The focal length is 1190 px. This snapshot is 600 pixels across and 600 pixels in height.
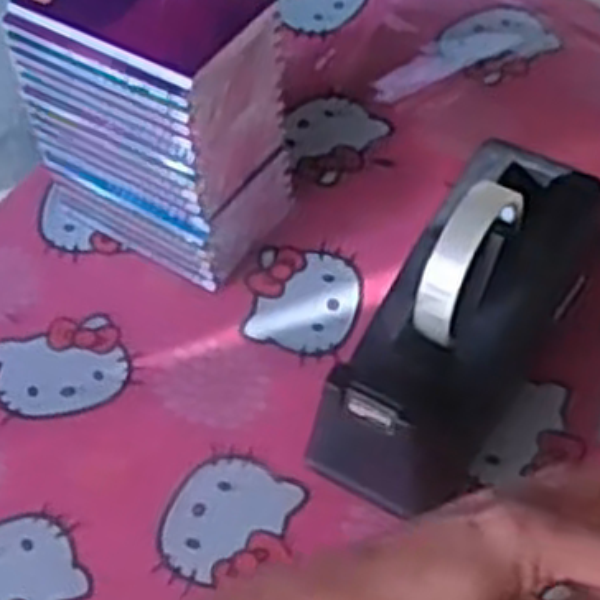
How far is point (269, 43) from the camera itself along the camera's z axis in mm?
672

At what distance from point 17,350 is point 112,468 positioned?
11.1 centimetres

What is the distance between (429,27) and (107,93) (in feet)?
1.08

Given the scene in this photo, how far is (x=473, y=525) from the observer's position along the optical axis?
40.1 cm

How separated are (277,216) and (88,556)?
0.855ft

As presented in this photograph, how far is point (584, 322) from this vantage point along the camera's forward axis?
2.346ft

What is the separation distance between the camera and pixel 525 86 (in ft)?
2.83

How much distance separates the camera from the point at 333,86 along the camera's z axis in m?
0.86

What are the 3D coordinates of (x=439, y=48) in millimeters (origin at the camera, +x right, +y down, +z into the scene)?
(102, -185, 886)

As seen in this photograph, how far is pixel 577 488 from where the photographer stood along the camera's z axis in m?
0.43

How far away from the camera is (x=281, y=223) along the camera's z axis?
0.79 m

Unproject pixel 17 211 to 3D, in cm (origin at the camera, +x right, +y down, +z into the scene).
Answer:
(-19.3, -6.0, 80.5)

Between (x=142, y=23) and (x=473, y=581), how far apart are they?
1.228 ft

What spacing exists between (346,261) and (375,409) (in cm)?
19.2

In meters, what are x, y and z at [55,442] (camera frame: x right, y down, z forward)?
(-0.143, 0.083, 0.686)

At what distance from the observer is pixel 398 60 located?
0.88 meters

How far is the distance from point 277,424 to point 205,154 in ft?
0.52

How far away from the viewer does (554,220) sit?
678mm
